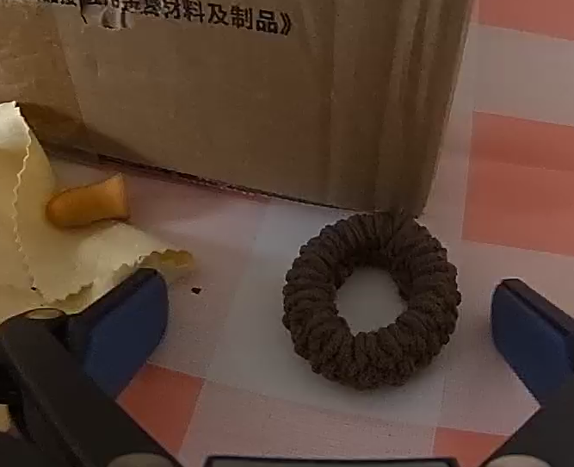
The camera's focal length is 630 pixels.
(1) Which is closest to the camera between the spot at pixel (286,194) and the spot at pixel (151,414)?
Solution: The spot at pixel (151,414) is closer to the camera.
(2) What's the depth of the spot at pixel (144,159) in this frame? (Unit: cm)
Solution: Roughly 18.3 cm.
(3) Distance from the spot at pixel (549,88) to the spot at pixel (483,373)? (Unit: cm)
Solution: Looks like 12.0 cm.
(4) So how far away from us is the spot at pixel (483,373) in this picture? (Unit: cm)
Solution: 15.2 cm or so.
